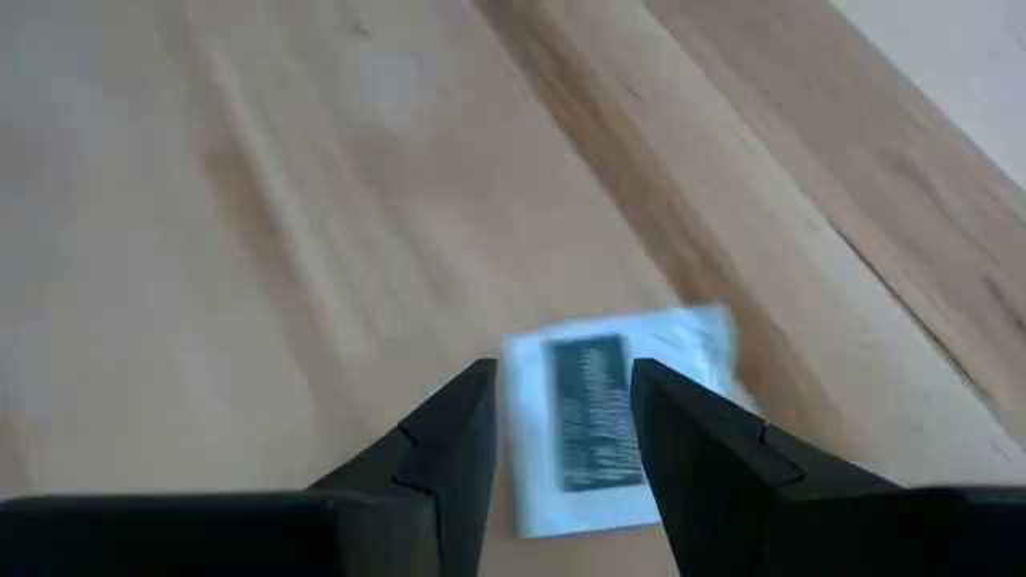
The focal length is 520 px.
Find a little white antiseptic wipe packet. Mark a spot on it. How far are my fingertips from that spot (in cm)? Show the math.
Where the fingertips would meet: at (571, 378), depth ≈ 10.9 cm
Little white antiseptic wipe packet: at (579, 475), depth ≈ 12.7 cm
Forward = object depth − fingertip depth = 12.7 − 10.9 = 1.8 cm
Right of the fingertips ≈ 0.4 cm
Down from the fingertips ≈ 2.7 cm
Total distance = √(forward² + right² + down²) = √(1.8² + 0.4² + 2.7²) = 3.3 cm
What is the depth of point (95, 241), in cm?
16.6
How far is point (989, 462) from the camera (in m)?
0.115
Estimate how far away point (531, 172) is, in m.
0.150
